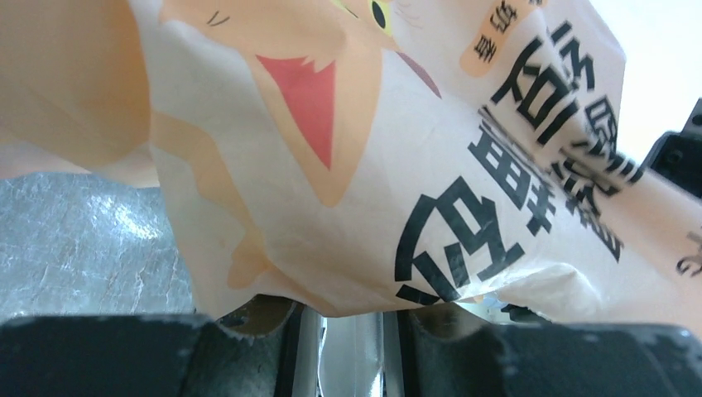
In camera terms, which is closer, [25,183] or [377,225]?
[377,225]

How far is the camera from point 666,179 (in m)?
0.171

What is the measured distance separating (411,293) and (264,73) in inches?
2.26

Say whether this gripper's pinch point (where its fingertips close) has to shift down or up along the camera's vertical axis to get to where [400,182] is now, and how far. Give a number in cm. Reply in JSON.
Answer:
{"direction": "up", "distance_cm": 2.2}

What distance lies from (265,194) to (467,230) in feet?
0.152

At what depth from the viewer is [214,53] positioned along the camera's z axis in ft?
0.247

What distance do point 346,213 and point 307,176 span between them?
0.037ft

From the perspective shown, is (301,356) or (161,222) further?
(161,222)

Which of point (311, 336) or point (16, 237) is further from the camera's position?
point (16, 237)

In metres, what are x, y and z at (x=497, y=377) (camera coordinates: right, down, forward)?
(0.013, 0.016, 0.032)

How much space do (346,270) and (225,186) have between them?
0.107ft

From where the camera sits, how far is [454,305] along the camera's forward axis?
0.078 m

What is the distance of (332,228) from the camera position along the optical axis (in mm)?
75

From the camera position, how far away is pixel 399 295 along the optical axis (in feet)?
0.265

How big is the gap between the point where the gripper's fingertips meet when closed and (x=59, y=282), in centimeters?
18.6

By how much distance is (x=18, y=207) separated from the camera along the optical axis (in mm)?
185

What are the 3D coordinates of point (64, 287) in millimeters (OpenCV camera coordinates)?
(-175, 53, 212)

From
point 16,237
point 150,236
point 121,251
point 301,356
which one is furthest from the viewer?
point 150,236

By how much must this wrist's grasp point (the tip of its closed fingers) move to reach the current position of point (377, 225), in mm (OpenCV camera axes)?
(6, -13, -74)

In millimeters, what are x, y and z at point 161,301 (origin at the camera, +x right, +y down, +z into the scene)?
(-166, 87, 303)

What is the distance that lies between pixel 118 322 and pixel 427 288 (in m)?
0.061

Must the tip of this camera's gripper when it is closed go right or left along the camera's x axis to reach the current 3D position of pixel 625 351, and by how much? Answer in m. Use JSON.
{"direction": "right", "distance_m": 0.026}

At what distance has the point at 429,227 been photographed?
0.079m

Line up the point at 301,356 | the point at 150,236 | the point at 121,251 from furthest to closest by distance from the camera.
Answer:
the point at 150,236, the point at 121,251, the point at 301,356

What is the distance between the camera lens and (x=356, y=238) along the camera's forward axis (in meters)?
0.076

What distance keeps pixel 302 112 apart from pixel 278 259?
32 millimetres

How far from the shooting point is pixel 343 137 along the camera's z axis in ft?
0.242
